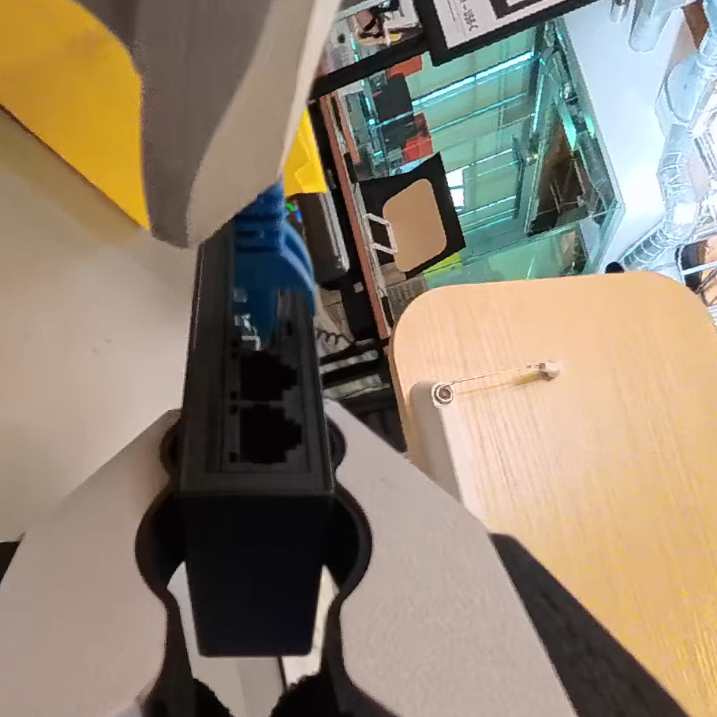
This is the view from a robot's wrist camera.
Measured from the camera, the switch at (253, 436) is 105 millimeters away.
Measured from the camera, the blue plug at (265, 264) is 109 millimeters away.
Measured from the camera, the spot at pixel (412, 183) is 2963 millimeters away.
Measured from the camera, the spot at pixel (647, 17) is 5324 millimeters away.
